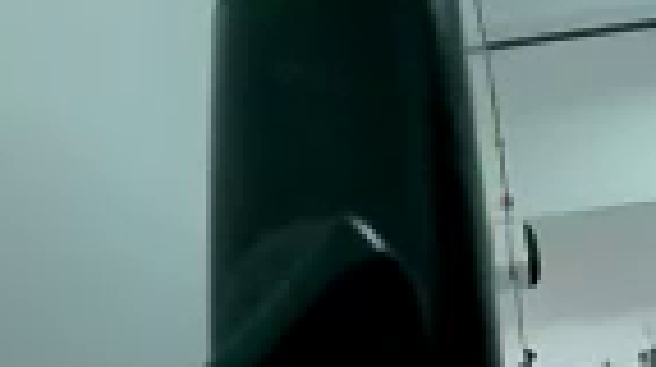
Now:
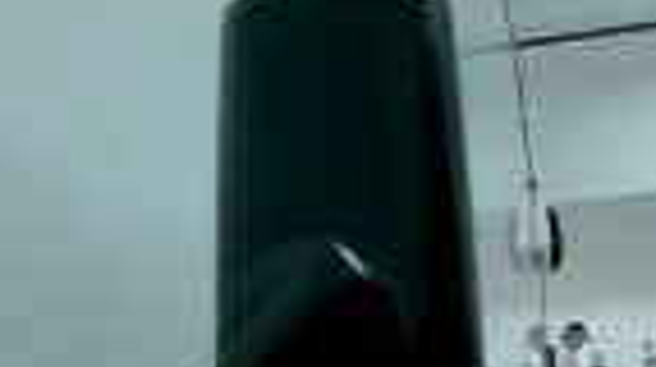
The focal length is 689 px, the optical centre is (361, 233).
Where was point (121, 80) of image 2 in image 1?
[48, 33]
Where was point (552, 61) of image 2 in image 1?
[533, 64]
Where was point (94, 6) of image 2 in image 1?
out of view
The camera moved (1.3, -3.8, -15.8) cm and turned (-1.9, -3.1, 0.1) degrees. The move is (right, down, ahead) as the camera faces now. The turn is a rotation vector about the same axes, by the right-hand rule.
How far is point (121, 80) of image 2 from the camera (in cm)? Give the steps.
Same point in image 1: (48, 33)
Lens distortion: too large to triangulate
Estimated depth ≈ 85.1 cm
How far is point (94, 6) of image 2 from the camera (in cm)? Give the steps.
Same point in image 1: out of view, so can't triangulate
Estimated depth ≈ 80.8 cm
